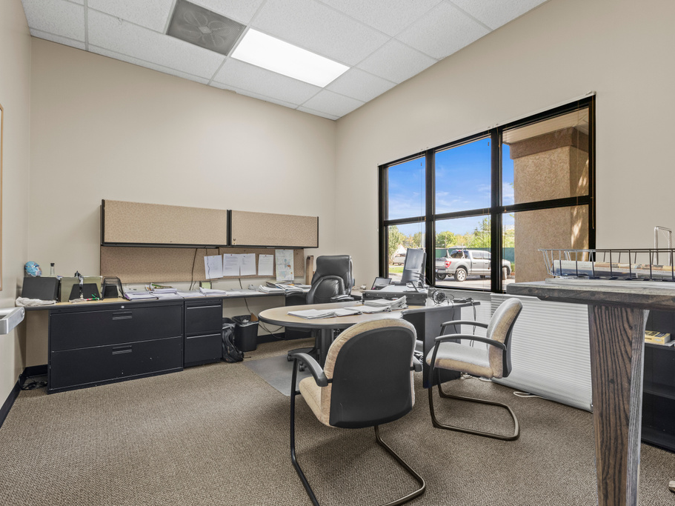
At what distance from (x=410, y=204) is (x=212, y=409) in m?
3.12

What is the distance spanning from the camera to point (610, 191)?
2599 mm

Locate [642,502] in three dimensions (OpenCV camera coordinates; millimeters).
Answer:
(1437, 1176, 1651)

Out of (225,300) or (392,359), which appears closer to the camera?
(392,359)

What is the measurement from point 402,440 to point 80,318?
113 inches

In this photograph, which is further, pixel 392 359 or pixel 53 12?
pixel 53 12

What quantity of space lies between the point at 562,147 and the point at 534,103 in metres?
0.47

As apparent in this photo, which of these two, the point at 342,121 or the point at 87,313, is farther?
the point at 342,121

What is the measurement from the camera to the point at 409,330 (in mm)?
1694

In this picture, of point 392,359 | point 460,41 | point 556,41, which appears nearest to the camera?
point 392,359

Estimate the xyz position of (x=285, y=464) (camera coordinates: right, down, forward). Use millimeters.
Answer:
(-290, 1184, 1965)

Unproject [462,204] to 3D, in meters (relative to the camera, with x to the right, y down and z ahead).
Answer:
(1.35, -0.52, 3.78)

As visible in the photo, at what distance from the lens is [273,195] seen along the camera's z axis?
489cm

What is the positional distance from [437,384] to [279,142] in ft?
12.2

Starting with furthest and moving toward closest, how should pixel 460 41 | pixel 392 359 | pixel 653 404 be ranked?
pixel 460 41, pixel 653 404, pixel 392 359

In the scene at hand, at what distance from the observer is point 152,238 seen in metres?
3.82

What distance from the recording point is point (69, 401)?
2.80 m

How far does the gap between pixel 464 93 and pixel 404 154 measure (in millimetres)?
946

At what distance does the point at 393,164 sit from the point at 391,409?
137 inches

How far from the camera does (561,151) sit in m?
2.96

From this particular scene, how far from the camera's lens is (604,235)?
8.62ft

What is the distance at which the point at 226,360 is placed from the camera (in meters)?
3.85

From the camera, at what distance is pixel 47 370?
346 centimetres
